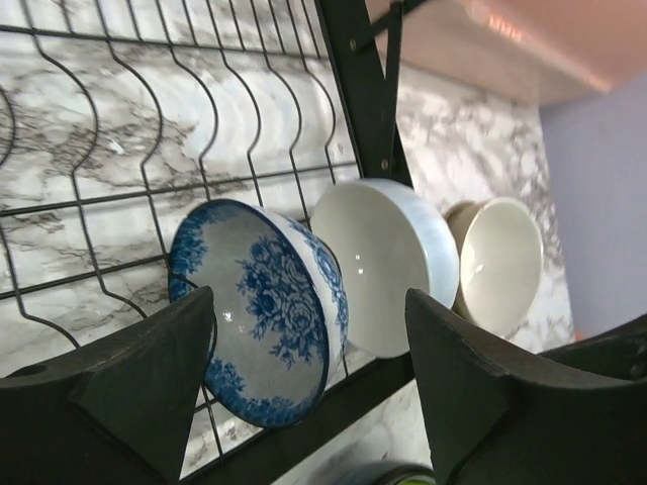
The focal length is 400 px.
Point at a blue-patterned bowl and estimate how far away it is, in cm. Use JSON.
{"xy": [299, 346], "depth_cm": 20.3}
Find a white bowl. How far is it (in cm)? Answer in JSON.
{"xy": [411, 245], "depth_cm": 22.1}
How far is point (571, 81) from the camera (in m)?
0.48
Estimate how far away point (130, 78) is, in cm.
25.0
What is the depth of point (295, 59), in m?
0.34
